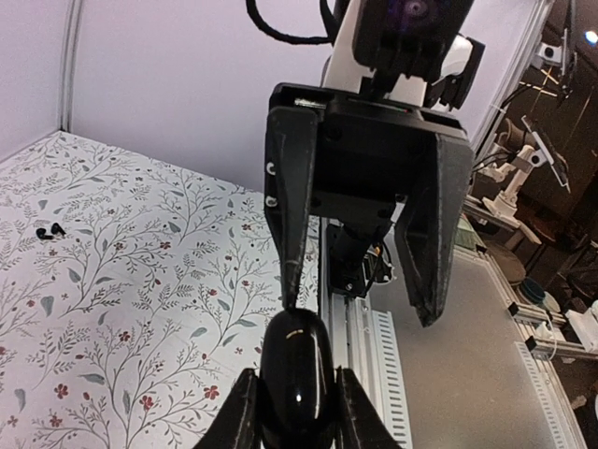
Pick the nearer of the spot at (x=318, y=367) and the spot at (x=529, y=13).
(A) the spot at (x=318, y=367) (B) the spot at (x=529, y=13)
A

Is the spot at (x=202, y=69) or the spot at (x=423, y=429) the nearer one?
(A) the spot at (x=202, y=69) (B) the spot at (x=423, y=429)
B

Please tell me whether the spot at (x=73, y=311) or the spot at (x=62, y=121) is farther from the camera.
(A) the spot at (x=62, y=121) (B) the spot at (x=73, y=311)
A

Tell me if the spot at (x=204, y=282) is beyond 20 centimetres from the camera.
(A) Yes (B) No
A

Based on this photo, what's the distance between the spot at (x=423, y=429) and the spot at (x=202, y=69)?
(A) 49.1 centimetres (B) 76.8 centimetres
B

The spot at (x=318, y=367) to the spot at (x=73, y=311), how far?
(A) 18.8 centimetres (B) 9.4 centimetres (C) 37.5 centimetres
C

